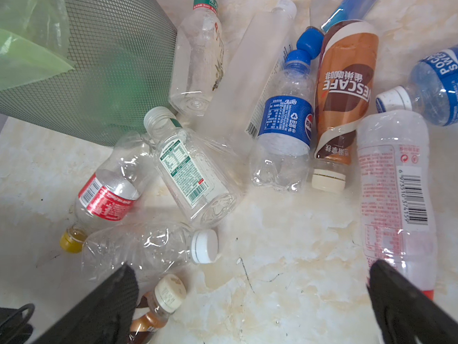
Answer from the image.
In this image, is the white cap @ (205, 241) narrower than 1.7 centimetres?
A: Yes
B: No
B: No
What's the range from the camera to the white cap @ (205, 241)?
A: 47 centimetres
B: 26 centimetres
B: 26 centimetres
